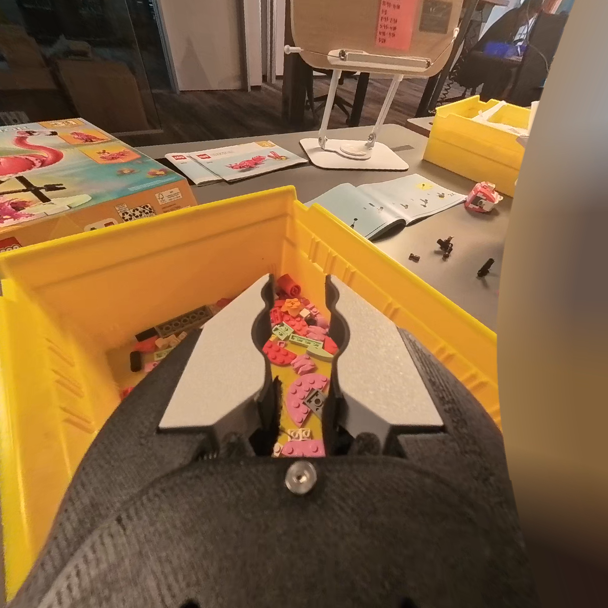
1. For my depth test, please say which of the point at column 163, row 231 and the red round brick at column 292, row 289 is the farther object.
The red round brick at column 292, row 289
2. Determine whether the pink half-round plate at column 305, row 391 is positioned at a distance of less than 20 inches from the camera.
Yes
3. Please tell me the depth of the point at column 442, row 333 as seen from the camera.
Approximately 17.0 centimeters
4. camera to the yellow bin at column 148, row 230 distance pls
Approximately 18.3 centimeters
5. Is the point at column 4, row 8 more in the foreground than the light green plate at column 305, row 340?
No
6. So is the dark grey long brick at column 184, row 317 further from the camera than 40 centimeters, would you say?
No
